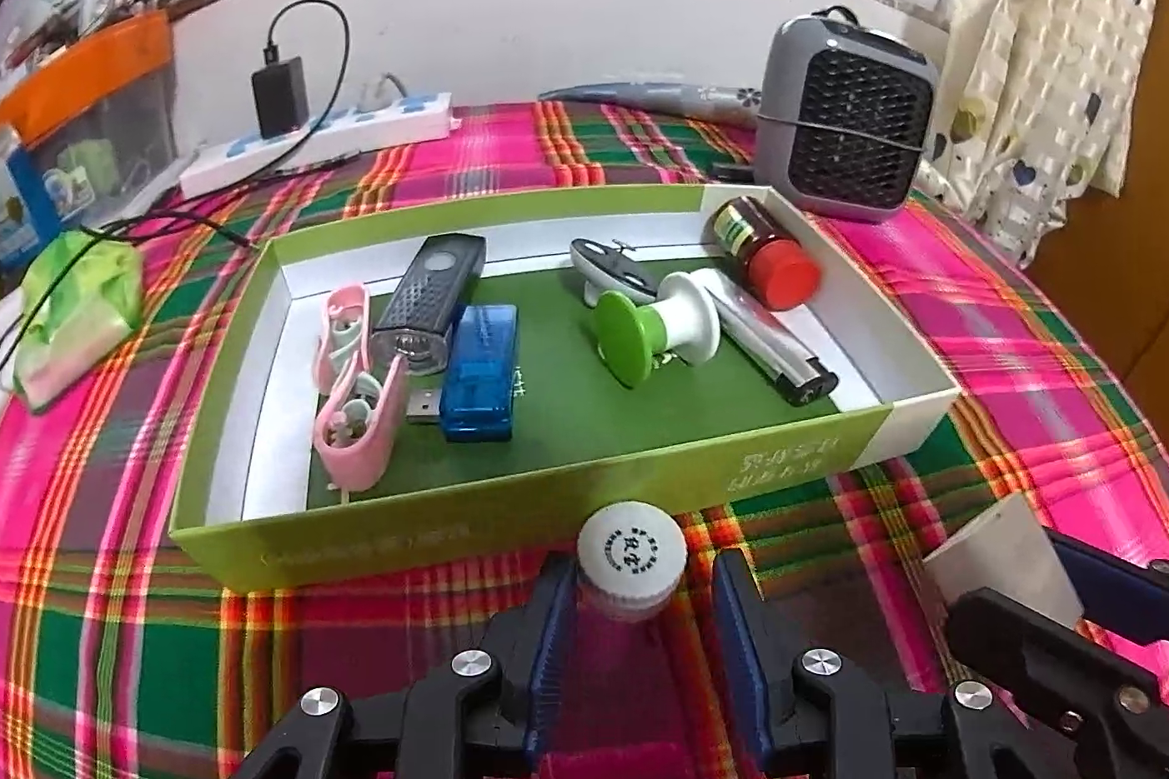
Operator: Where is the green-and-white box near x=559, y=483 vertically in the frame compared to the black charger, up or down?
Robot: down
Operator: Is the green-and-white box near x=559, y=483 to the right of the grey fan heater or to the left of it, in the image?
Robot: left
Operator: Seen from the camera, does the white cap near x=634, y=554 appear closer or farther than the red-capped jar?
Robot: closer
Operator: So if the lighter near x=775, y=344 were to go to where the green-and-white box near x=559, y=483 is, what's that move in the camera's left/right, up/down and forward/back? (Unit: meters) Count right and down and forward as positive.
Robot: -0.069, 0.045, -0.072
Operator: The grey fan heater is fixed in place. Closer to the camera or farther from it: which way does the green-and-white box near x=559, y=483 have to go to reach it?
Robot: farther
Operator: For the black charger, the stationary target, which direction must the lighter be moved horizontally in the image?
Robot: left
